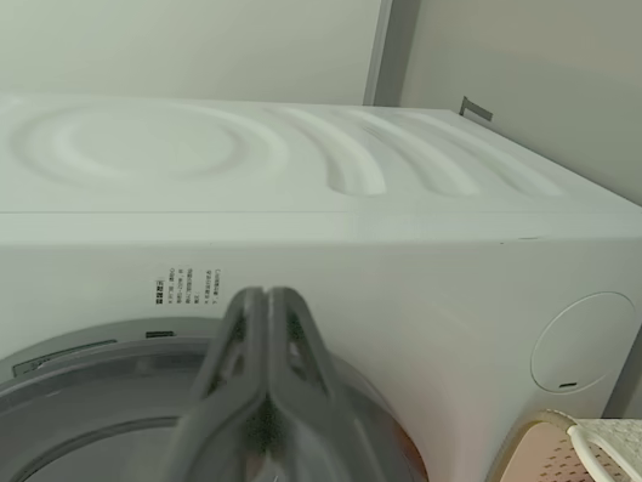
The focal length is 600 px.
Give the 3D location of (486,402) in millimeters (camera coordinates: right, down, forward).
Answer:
(129, 128, 490)

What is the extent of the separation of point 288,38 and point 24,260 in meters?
0.680

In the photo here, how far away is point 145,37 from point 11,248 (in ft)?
2.020

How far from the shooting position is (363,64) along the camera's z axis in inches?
37.95

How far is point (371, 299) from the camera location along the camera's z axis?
0.404 m

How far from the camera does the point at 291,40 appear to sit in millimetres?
912

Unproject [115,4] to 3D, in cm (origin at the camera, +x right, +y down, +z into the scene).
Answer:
(-29.0, -33.5, 81.6)

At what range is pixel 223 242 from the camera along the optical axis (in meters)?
0.357

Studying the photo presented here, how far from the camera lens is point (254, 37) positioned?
2.929 feet

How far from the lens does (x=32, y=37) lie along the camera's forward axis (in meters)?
0.800

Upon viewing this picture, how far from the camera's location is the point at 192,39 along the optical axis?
867mm

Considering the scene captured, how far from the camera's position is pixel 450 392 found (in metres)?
0.472

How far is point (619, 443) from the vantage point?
430mm

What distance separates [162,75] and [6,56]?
222 millimetres

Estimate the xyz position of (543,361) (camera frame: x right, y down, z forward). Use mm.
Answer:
(169, 93, 484)
